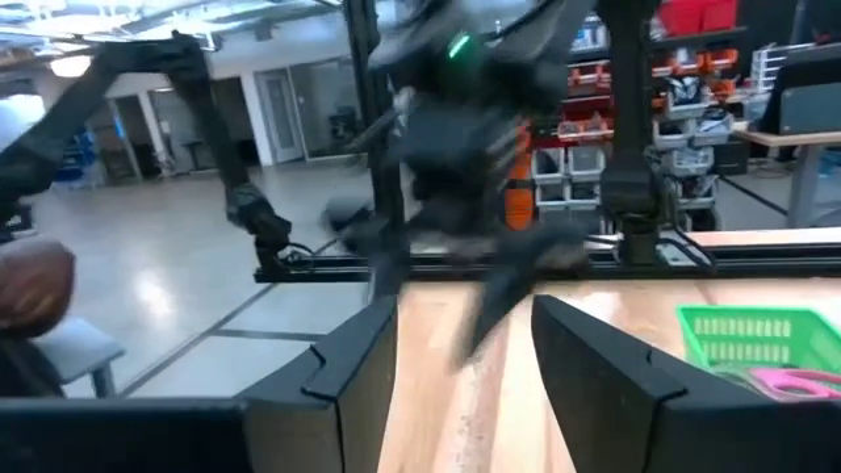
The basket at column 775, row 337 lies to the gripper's right.
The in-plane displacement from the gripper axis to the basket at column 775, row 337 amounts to 31.7 centimeters to the right and 16.8 centimeters down.
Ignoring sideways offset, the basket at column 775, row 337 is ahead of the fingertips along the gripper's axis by 23.8 centimeters.
